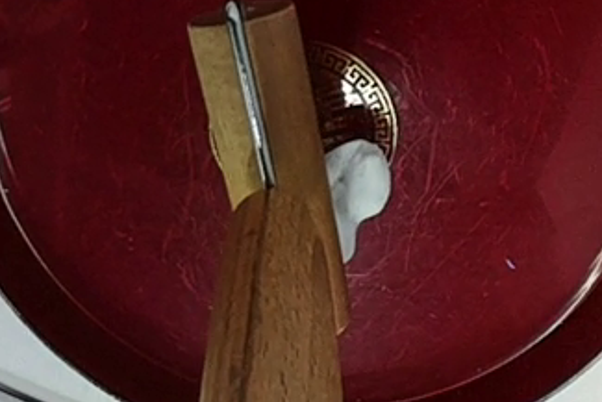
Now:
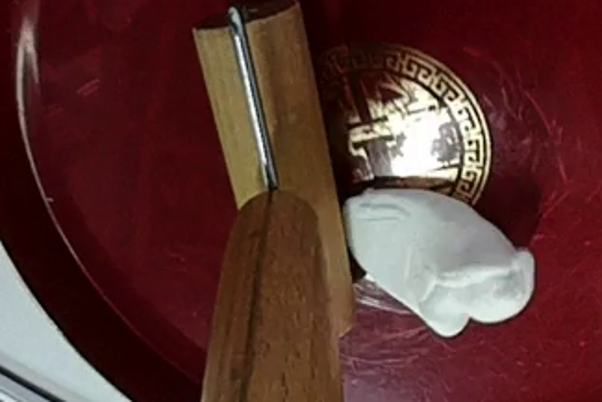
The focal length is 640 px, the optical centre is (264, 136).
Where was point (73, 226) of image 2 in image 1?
[28, 216]
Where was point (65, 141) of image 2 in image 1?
[23, 136]
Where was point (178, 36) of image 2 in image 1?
[129, 38]
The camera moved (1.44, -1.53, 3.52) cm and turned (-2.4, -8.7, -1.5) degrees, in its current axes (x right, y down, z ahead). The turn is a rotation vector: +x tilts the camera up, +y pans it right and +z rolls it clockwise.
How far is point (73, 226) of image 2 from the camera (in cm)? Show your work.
Match in image 1: (28, 216)
Lens distortion: too large to triangulate
Estimated depth ≈ 25.9 cm
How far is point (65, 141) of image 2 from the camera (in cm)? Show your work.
Match in image 1: (23, 136)
Lens distortion: too large to triangulate
Estimated depth ≈ 24.2 cm
